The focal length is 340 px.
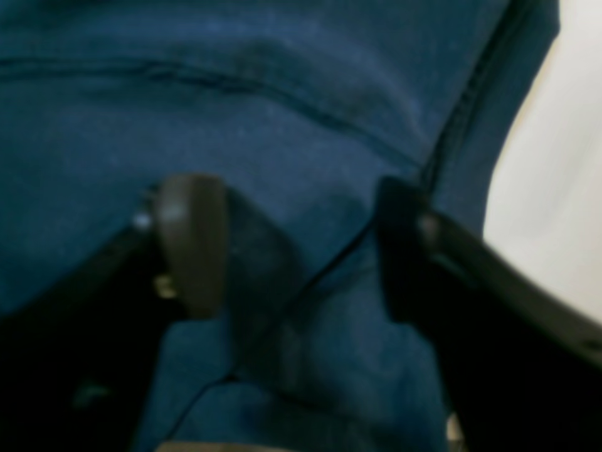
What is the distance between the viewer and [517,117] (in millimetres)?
143

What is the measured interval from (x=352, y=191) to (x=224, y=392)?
81 millimetres

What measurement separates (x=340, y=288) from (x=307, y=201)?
31mm

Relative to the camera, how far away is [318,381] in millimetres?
115

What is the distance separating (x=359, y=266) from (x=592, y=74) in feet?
0.45

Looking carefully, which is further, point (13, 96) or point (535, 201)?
point (535, 201)

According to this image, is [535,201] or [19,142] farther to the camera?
[535,201]

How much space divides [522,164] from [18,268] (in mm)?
189

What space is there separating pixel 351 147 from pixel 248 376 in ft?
0.29

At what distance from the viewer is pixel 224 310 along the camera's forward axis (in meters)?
0.11

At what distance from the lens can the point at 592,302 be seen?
162 millimetres

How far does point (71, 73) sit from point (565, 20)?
18.8 cm

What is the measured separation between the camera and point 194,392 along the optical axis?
0.12 m

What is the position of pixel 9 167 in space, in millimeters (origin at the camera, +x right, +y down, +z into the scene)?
(-95, -19, 111)

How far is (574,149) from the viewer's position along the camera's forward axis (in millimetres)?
150

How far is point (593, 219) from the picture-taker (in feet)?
0.51

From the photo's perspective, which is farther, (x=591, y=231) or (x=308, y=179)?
(x=591, y=231)

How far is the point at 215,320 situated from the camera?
11.3 centimetres

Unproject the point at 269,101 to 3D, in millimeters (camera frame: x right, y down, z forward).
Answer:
(-11, -43, 119)

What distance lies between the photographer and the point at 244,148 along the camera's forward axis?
0.385 ft

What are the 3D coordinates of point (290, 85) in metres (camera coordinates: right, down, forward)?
(-0.004, -0.047, 0.116)
